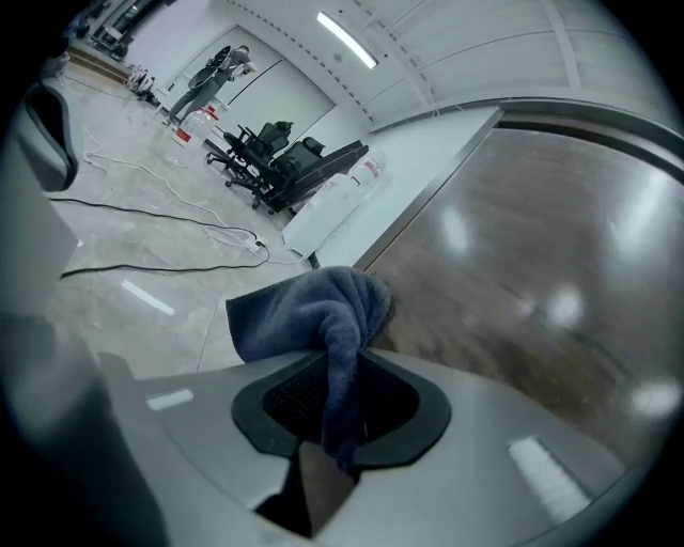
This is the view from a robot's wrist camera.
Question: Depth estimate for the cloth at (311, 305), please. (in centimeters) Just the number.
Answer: 10.4

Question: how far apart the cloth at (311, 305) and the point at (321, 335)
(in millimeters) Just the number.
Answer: 21

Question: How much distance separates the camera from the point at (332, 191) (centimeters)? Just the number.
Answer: 126.6

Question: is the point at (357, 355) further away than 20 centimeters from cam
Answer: Nope.

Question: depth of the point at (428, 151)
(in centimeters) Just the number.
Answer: 119.1

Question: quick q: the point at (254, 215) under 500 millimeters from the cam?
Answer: Nope.

